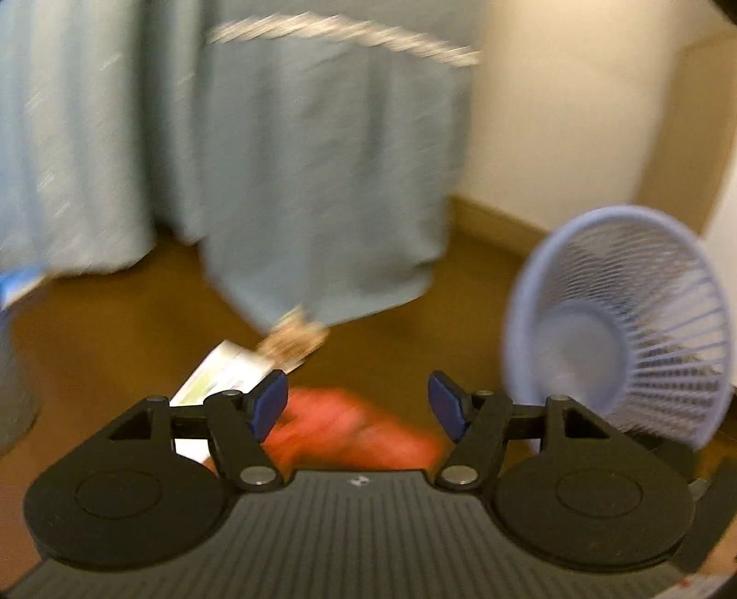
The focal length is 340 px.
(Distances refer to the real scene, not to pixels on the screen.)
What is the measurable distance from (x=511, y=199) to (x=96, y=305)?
2.707 ft

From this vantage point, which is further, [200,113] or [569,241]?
[200,113]

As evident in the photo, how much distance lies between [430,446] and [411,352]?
0.170 metres

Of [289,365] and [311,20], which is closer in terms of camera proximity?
[311,20]

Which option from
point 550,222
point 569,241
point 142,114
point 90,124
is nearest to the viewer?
point 569,241

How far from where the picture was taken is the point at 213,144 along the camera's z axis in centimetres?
38.2

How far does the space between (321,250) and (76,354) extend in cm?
37.7

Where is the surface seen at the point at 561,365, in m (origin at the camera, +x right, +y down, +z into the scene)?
(0.248, 0.089, 0.372)

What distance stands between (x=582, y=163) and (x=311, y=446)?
0.696 metres

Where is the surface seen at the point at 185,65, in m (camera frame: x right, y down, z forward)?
(-0.248, -0.322, 0.363)

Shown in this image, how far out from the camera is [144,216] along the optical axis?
1.536ft

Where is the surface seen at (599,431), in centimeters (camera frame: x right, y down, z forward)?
(6.1, 3.6, 6.8)

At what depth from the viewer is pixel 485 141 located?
0.662m

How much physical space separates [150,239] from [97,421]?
318mm

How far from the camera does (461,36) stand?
0.326 meters

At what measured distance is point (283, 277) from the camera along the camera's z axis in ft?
1.448

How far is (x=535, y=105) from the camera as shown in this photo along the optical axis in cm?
56.2

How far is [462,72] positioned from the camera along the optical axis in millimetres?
362

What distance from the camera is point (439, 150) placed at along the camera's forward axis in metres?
0.408

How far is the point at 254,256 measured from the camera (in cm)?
45.8

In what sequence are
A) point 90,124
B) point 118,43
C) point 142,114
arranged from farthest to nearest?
point 142,114
point 90,124
point 118,43

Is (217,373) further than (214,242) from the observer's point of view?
No

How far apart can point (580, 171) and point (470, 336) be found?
0.435 metres
